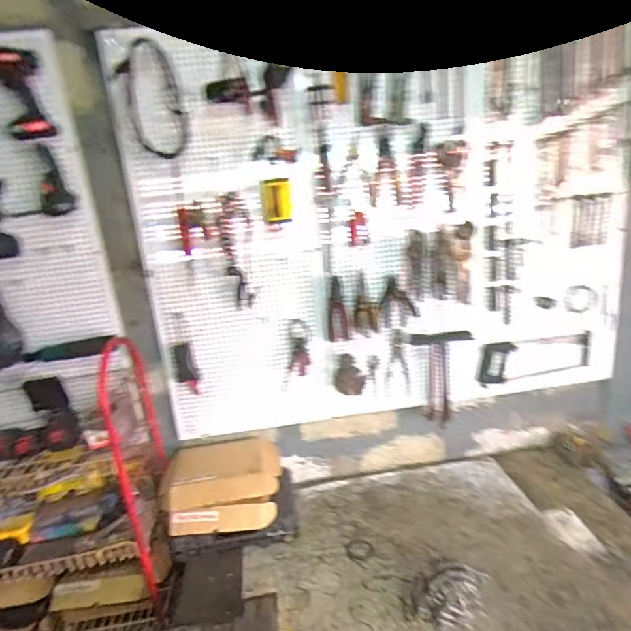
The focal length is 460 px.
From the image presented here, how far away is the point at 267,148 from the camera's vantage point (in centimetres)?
129.5

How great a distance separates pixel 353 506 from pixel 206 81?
4.420ft

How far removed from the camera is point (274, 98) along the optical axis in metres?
1.248

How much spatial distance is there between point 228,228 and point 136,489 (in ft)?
2.787

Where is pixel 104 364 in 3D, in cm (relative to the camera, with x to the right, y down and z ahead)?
(-53.6, 12.5, 117.0)

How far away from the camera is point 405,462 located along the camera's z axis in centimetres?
172.3

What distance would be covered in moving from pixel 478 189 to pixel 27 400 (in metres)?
1.485

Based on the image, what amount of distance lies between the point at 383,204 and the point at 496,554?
1040 mm

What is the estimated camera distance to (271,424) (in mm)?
1520

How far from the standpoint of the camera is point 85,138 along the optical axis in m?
1.226

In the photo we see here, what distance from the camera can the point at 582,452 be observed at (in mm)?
1633

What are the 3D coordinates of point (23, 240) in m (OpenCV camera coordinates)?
(-0.798, -0.205, 1.262)

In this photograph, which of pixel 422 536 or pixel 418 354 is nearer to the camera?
pixel 422 536

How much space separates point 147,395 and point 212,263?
0.508 m

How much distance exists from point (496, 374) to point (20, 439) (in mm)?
1499

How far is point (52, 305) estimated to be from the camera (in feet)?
4.445

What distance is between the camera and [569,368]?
1.634 m

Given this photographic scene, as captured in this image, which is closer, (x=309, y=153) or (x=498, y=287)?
(x=309, y=153)

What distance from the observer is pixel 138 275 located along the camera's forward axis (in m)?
1.437

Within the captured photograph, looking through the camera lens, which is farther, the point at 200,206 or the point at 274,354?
the point at 274,354

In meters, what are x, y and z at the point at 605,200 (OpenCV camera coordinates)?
(0.919, -0.366, 1.463)
